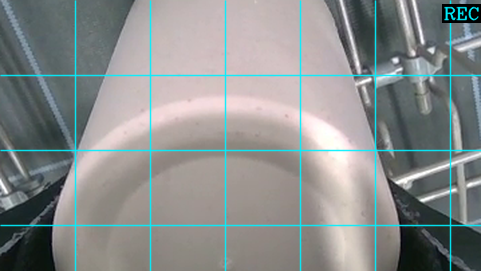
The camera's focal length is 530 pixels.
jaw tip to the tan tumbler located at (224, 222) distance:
6 cm.
